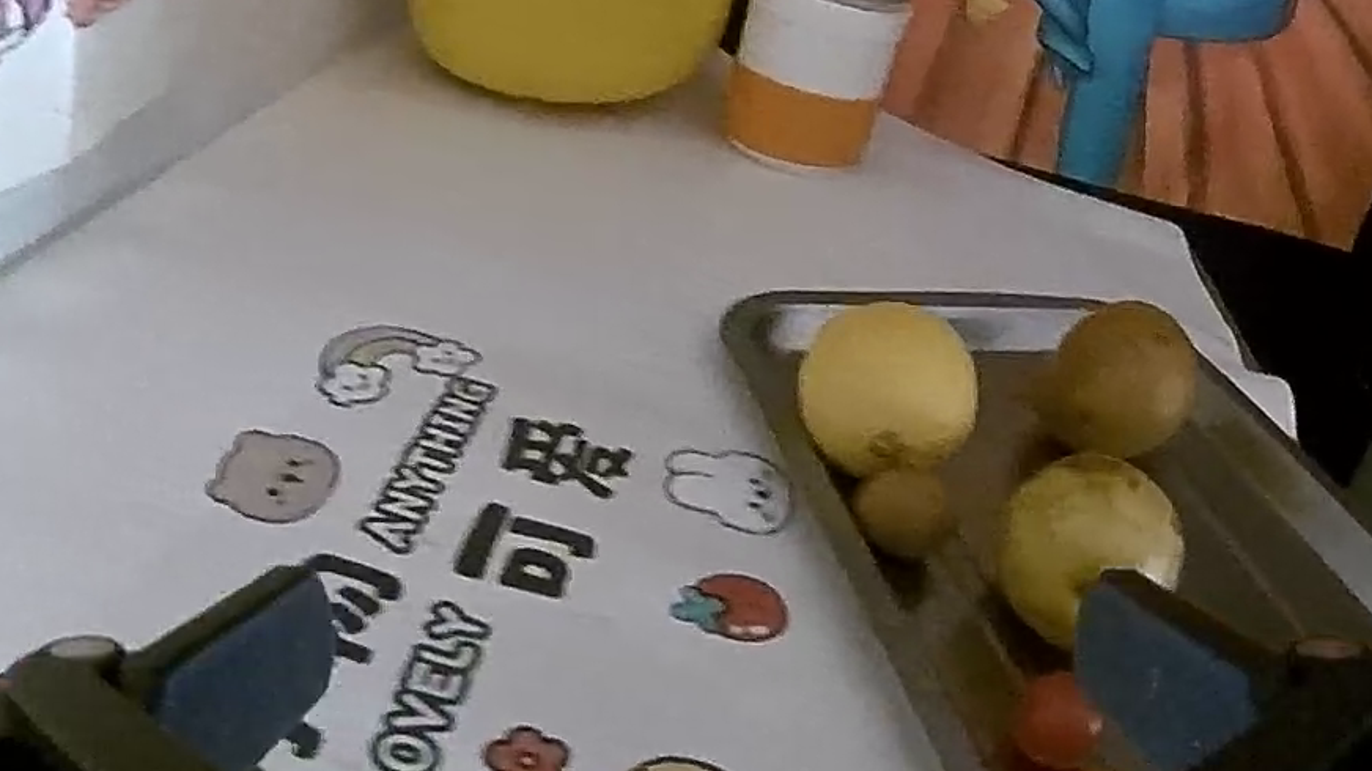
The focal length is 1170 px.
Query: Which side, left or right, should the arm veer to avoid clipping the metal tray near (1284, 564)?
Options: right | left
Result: left
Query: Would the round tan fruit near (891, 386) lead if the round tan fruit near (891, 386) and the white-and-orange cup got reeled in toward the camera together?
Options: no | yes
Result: yes
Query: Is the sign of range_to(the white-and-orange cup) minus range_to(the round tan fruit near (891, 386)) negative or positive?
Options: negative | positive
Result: positive
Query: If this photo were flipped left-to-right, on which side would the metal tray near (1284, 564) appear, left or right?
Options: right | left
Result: left
